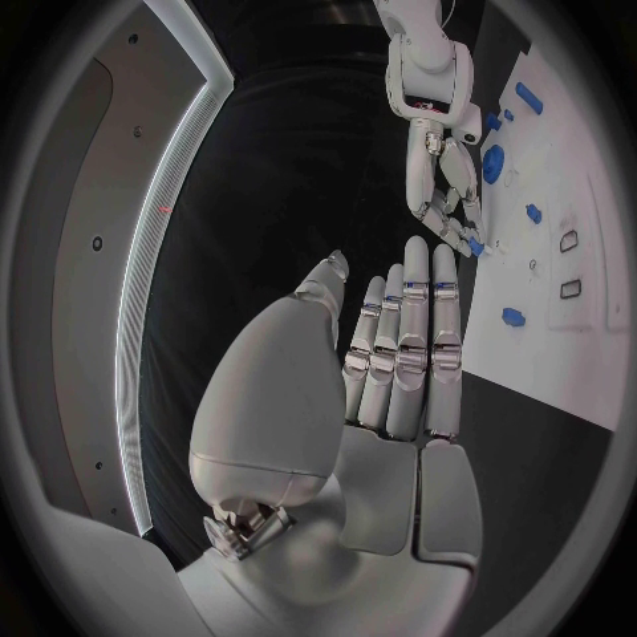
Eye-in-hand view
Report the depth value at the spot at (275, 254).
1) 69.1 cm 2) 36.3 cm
1
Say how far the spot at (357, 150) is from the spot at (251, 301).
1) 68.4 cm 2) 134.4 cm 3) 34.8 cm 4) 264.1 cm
1
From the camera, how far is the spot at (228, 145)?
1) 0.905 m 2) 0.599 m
1
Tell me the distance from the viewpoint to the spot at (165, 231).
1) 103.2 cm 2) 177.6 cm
1
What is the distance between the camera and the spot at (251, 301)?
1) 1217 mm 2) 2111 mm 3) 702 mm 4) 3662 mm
3
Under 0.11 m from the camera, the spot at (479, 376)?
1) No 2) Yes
1
